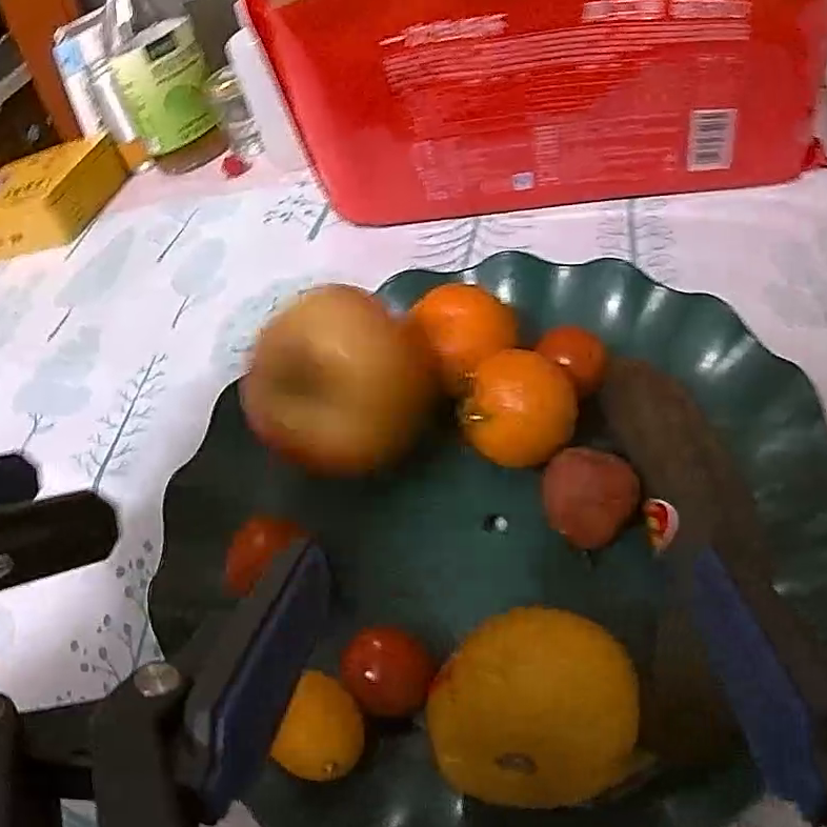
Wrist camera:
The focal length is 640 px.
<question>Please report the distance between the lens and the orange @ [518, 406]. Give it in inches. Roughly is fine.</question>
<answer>around 8in</answer>
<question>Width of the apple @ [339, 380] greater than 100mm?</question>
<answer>no</answer>
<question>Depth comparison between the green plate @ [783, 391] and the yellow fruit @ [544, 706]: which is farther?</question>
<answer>the green plate</answer>
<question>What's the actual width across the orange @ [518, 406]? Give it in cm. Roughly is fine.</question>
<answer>around 4cm</answer>
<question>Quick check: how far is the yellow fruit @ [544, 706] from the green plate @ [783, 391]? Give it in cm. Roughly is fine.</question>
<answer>around 14cm</answer>
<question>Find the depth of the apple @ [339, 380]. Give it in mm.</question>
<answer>around 203mm</answer>
